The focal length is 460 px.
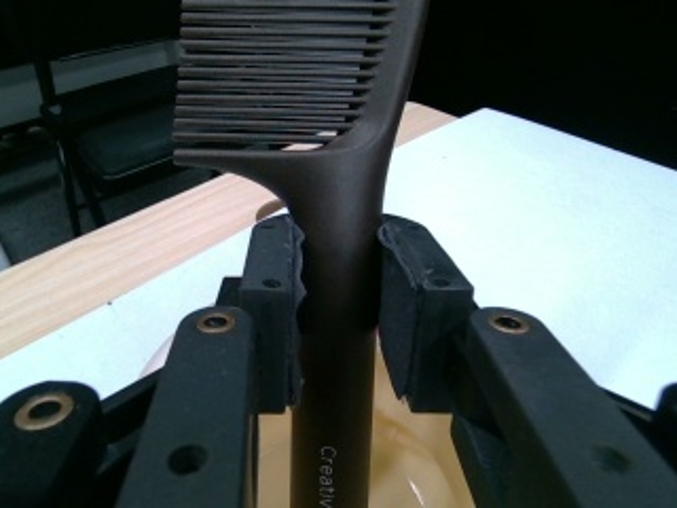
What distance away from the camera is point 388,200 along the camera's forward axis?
33.8 centimetres

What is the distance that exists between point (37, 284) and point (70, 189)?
2.708 feet

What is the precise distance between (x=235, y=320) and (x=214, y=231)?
0.269m

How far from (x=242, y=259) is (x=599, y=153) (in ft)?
1.062

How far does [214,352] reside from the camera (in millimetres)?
66

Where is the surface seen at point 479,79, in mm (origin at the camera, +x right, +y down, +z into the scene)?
(341, -427, 1146)

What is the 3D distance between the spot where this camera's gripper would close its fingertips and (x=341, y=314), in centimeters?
1.5

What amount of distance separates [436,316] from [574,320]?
21.2 centimetres

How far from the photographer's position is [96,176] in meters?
0.787

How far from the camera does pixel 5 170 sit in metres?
1.516

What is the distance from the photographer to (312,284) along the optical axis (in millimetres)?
101

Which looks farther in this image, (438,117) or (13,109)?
(13,109)

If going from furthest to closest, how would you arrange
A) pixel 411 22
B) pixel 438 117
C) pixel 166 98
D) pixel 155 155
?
pixel 166 98, pixel 155 155, pixel 438 117, pixel 411 22

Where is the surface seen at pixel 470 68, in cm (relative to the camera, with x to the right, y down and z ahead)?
(32.2, -45.5, 115.1)

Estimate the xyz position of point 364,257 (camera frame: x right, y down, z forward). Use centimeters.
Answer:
(0.6, 0.1, 10.2)

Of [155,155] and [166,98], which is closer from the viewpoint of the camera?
[155,155]

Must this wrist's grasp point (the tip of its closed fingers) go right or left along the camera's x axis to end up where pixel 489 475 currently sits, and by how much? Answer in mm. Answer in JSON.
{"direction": "right", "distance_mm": 21}

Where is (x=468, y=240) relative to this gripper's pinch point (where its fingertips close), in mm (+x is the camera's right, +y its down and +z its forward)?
(83, -11, 196)

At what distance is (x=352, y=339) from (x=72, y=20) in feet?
2.434

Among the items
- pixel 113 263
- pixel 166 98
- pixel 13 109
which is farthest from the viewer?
pixel 13 109

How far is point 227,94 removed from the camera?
97 mm

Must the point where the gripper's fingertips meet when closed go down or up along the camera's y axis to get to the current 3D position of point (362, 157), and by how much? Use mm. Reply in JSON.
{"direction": "up", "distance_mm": 22}

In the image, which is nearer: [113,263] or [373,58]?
[373,58]

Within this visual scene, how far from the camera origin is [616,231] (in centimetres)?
32.5

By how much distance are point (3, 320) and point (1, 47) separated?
1563 millimetres

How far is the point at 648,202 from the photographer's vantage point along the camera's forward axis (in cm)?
35.4

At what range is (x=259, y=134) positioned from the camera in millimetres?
99
